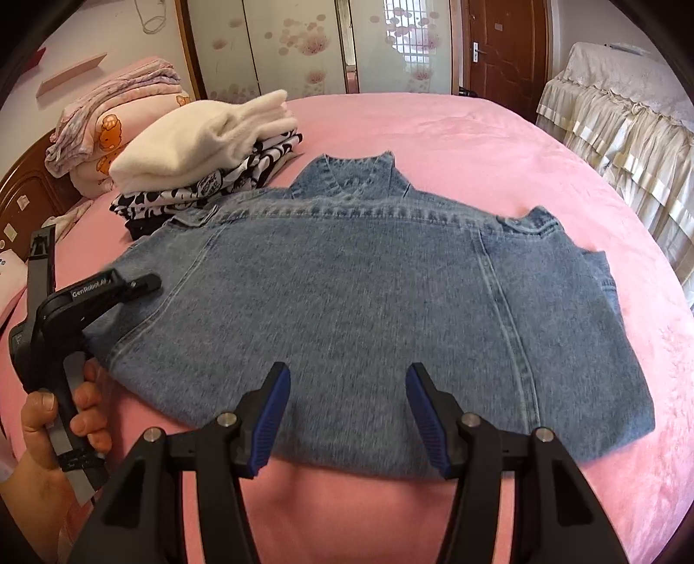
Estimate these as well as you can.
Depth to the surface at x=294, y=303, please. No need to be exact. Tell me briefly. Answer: Looks like 208 millimetres.
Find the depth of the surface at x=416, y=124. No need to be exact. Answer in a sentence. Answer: Its depth is about 557 millimetres.
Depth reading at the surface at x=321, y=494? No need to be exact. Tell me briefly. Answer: Roughly 126 millimetres from the viewpoint.
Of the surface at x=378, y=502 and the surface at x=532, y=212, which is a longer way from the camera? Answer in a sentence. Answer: The more distant is the surface at x=532, y=212.
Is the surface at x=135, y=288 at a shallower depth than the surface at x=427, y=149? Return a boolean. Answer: True
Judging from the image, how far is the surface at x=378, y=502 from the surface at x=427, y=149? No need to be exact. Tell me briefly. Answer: roughly 514 millimetres
